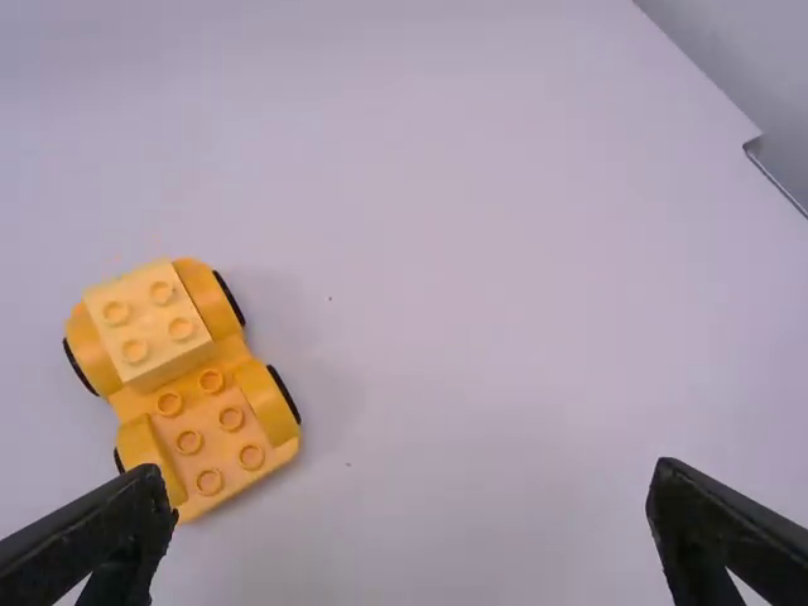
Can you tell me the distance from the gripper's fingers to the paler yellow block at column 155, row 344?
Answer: Roughly 116 millimeters
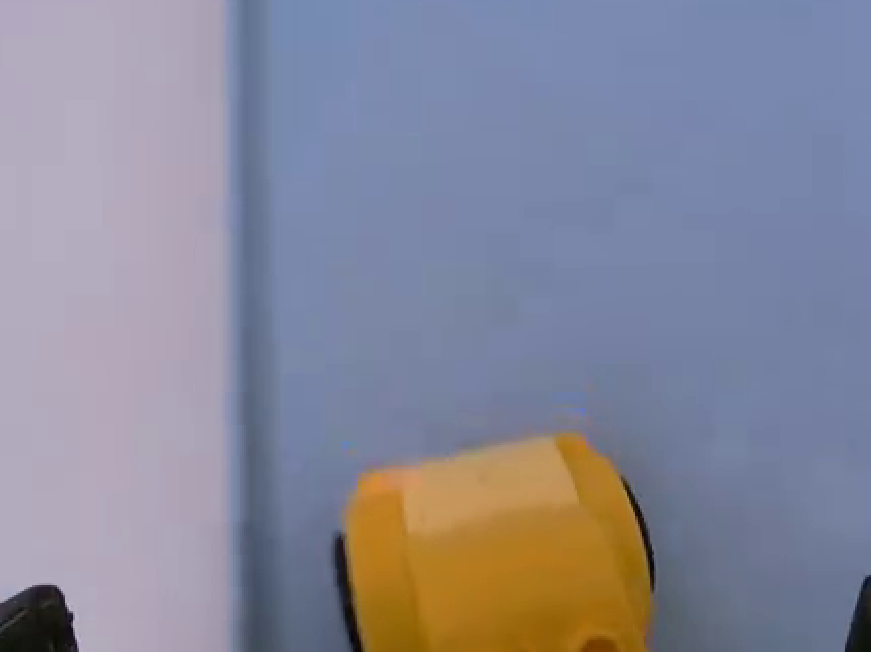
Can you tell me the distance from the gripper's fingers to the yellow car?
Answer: Roughly 29 millimeters
